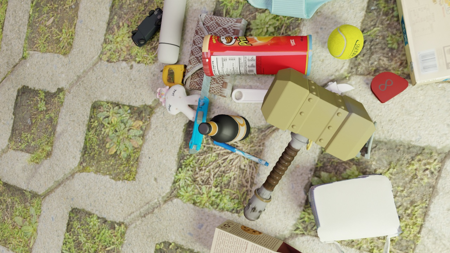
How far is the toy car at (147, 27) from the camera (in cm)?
83.4
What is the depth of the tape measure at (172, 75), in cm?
80.7
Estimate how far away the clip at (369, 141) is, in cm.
63.2
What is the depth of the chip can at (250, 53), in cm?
66.5
